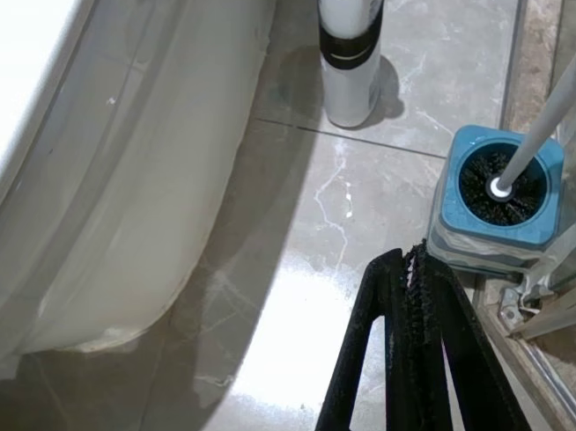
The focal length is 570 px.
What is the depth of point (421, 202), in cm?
64.9
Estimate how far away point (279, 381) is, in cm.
61.5
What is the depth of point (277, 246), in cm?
64.0
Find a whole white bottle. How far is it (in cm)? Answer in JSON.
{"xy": [343, 77], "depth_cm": 55.9}
